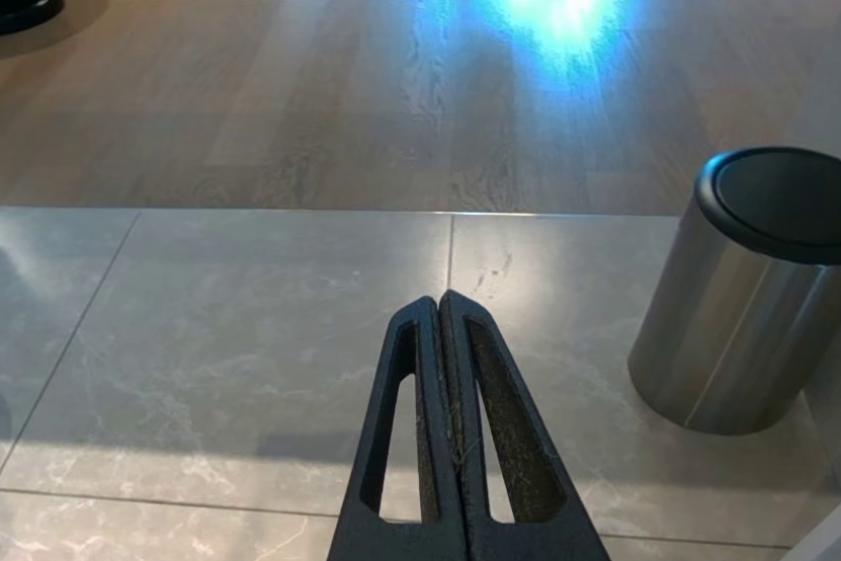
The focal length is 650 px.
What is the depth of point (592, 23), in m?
1.54
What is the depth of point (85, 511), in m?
0.82
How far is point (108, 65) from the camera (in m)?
1.54
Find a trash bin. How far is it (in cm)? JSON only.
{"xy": [791, 222], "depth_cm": 66.1}
